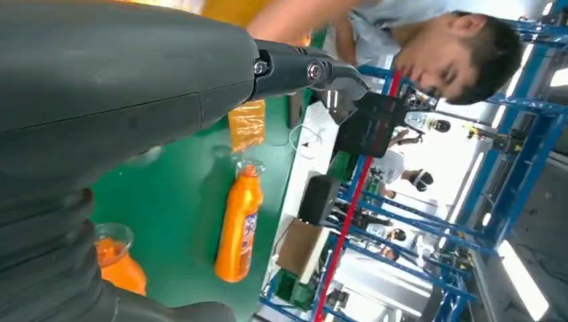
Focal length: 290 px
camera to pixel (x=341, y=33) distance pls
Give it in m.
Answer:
Roughly 0.80m
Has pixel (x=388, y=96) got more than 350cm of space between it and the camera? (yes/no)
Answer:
No
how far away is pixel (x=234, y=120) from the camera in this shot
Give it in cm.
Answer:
Roughly 49cm
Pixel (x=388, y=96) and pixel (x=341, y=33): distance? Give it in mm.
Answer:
Roughly 1169mm
